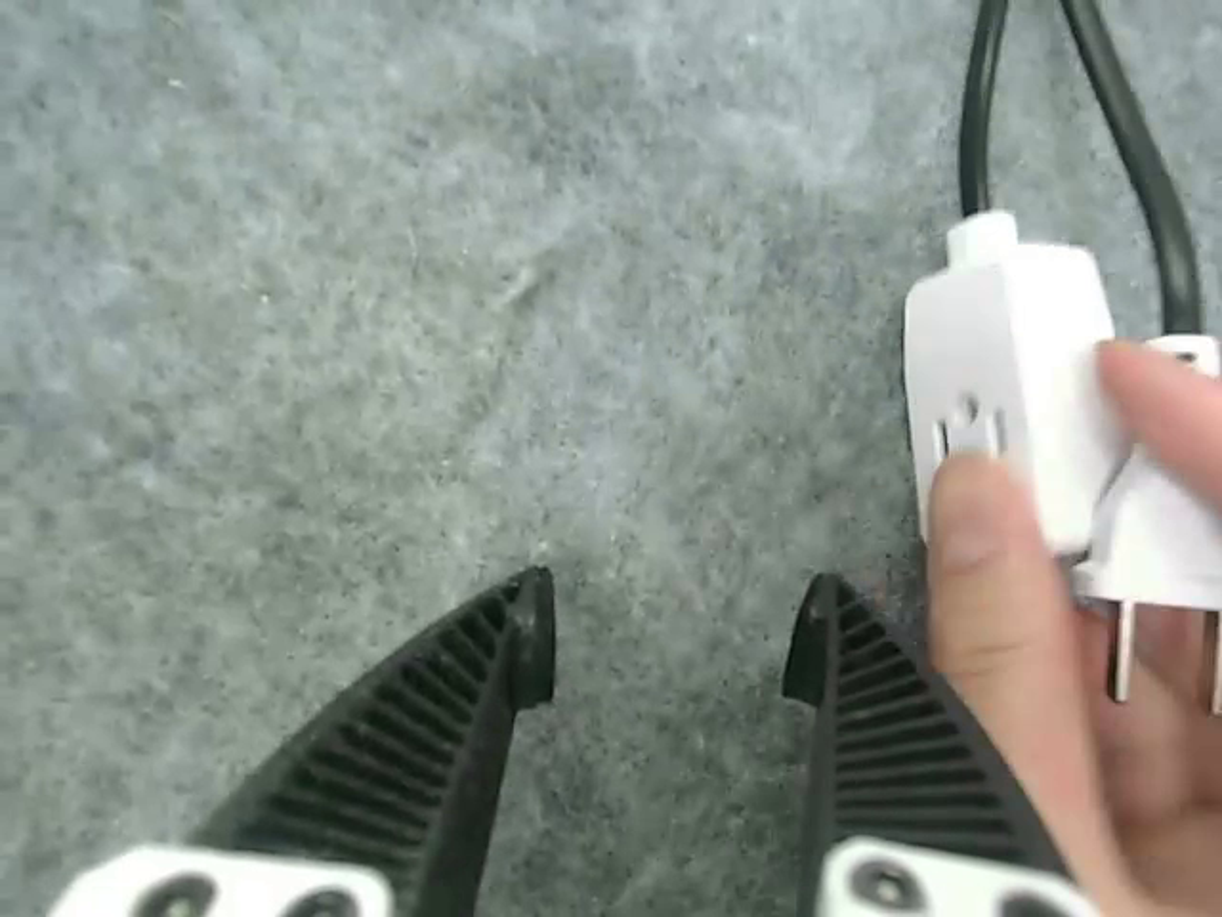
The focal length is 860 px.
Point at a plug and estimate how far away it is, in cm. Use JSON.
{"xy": [1003, 329], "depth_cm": 13.2}
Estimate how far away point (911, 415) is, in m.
0.153
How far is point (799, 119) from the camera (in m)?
0.154
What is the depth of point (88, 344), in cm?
11.9
